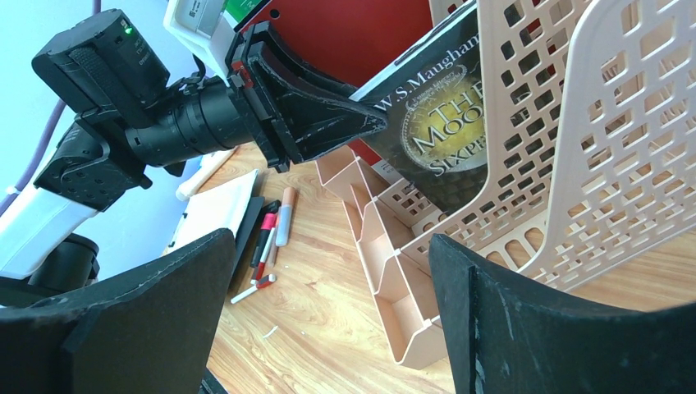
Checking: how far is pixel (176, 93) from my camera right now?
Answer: Somewhere near 27.8 centimetres.
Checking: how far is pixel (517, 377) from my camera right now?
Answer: Somewhere near 7.1 centimetres.
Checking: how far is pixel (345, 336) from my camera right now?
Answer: Somewhere near 46.1 centimetres.
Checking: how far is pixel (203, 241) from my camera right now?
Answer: Somewhere near 12.5 centimetres.
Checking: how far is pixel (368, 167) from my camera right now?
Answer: Somewhere near 47.9 centimetres.
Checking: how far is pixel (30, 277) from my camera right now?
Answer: Somewhere near 41.0 centimetres.
